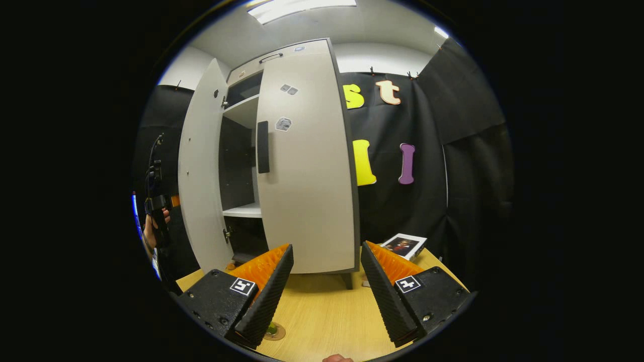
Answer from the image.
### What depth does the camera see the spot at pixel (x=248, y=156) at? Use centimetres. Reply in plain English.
76.5 cm from the camera.

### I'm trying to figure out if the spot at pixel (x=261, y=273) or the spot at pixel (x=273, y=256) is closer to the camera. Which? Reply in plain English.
The spot at pixel (x=261, y=273) is nearer.

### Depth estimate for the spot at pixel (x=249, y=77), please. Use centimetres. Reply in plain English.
47.7 cm.

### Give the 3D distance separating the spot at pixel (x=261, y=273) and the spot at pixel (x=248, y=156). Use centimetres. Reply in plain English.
About 79.6 cm apart.

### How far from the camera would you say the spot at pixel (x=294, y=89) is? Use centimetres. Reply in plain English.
Close to 35.8 cm.

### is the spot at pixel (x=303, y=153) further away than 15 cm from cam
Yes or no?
yes

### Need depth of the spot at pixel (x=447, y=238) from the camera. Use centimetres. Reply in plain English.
Looks like 100.6 cm.

